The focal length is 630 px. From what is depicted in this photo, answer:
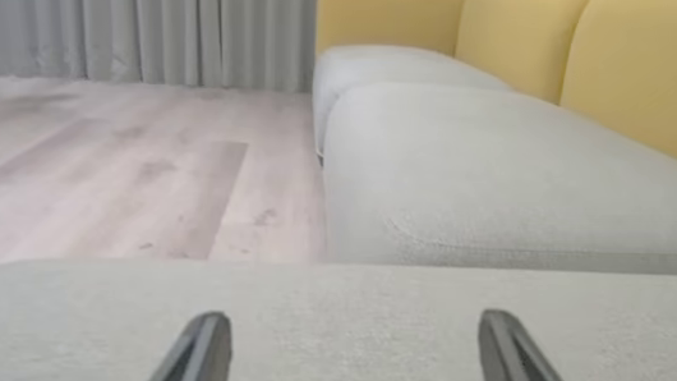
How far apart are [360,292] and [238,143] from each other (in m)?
2.104

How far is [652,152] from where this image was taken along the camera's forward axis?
1.066 meters

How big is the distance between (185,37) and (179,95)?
461 millimetres

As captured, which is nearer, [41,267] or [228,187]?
[41,267]

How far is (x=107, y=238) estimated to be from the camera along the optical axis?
4.890 feet

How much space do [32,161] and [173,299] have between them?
1905mm

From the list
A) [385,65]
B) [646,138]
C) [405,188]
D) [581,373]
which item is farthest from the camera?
[385,65]

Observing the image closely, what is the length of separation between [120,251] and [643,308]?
4.020 feet

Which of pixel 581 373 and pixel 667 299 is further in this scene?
pixel 667 299

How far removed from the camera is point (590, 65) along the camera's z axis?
1570mm

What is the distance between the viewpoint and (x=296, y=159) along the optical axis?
90.30 inches

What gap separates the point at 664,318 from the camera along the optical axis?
40.0cm

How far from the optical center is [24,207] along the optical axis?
5.407 feet

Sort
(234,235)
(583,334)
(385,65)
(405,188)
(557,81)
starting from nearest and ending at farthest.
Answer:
(583,334), (405,188), (234,235), (557,81), (385,65)

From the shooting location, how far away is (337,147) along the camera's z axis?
4.325 feet

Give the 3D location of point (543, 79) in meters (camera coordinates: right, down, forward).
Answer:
(0.579, -0.308, 1.808)

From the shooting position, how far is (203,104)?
126.92 inches

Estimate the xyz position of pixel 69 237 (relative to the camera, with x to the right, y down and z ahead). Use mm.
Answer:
(-631, 111, 1477)

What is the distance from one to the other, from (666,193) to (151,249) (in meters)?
1.066

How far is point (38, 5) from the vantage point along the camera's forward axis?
366.1cm

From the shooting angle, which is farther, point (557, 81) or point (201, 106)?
point (201, 106)

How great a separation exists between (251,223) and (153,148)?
83.7 cm

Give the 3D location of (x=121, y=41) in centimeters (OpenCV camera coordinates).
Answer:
(-123.2, -83.6, 373.8)
